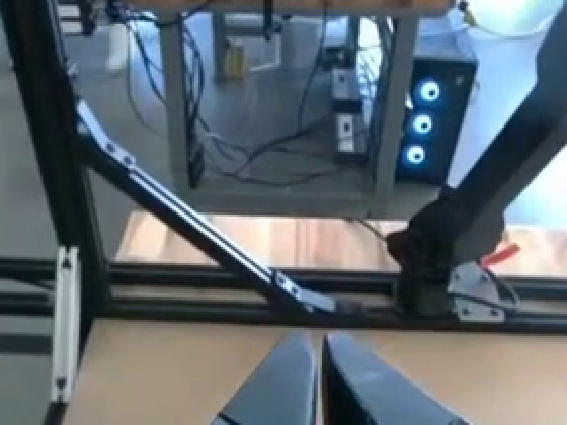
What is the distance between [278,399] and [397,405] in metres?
0.01

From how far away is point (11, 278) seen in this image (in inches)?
29.96

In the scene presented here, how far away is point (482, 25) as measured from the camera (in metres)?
3.72

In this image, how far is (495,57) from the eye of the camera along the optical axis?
340.1cm

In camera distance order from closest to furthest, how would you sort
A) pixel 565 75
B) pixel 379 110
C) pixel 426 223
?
pixel 565 75
pixel 426 223
pixel 379 110

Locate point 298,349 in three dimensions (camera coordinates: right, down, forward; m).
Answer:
(0.002, 0.020, 0.096)

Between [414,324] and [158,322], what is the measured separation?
0.939 feet

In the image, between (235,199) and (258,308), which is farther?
(235,199)

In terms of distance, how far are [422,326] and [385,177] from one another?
4.537 feet

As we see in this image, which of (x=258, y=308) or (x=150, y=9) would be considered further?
(x=150, y=9)

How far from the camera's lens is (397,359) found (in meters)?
0.70

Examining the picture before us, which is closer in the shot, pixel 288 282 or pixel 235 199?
pixel 288 282

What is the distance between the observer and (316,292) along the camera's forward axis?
767mm

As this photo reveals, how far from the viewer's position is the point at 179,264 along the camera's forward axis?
78.8cm

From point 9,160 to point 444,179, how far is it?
1.68 m

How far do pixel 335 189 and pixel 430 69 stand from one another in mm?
481

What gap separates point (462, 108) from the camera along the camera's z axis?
2.22 m

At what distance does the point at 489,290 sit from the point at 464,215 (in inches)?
6.39

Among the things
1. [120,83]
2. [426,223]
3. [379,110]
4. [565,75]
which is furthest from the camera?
[120,83]

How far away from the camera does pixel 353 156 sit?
7.397 ft

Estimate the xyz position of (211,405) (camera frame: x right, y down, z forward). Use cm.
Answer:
(-7.2, 19.4, 64.7)

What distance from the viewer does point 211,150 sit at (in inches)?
90.39

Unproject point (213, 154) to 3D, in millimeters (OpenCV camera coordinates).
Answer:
(-243, -196, 2292)
